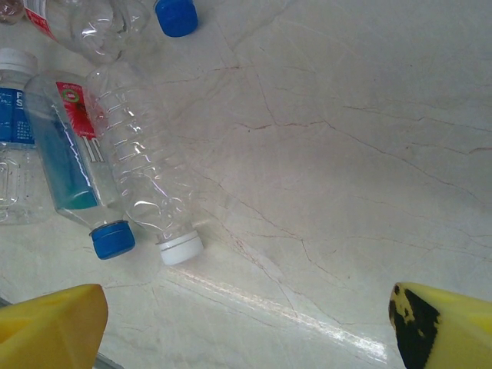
With respect to the gripper's fingertips, which is closer: the white cap located at (178,250) or the blue cap located at (113,238)? Answer in JSON. -> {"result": "white cap"}
Is 32 centimeters of forward travel too little to carry the fingertips to the point where they line up with the blue-labelled bottle located at (78,172)? Answer in JSON. -> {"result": false}
Is the white cap located at (178,250) found to the left or right of the blue-labelled bottle located at (78,172) in this wrist-cam image? Answer in JSON. -> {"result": "right"}
Image-space vertical direction needed to move the blue cap located at (113,238) onto the blue-labelled bottle located at (78,172): up or down? Answer in JSON. -> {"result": "up"}
